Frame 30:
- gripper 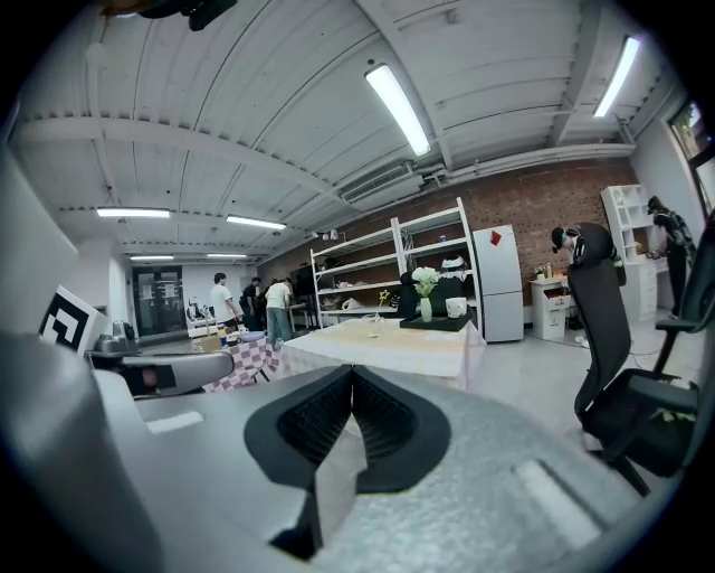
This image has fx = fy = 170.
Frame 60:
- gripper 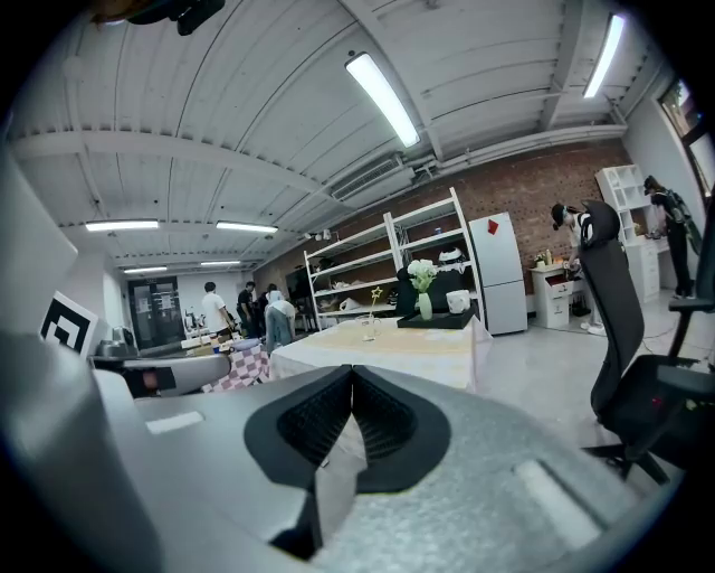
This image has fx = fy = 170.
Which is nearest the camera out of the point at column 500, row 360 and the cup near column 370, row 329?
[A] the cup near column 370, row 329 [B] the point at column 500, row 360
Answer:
[A]
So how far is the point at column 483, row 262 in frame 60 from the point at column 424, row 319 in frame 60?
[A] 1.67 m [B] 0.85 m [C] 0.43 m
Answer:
[A]
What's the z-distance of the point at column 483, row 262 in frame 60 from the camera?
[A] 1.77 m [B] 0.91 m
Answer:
[A]
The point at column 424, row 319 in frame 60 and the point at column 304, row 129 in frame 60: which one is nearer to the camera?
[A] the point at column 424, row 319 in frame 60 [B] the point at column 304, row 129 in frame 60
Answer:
[A]
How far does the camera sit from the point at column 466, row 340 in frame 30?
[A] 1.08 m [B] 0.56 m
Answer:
[B]
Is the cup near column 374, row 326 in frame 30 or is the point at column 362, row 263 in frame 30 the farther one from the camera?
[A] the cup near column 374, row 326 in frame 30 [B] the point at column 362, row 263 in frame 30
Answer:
[B]
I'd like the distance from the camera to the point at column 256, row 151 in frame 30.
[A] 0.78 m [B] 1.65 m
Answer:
[B]
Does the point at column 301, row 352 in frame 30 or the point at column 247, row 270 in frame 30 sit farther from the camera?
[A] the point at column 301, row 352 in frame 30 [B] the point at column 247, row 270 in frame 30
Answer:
[B]
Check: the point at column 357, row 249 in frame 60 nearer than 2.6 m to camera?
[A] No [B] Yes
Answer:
[A]
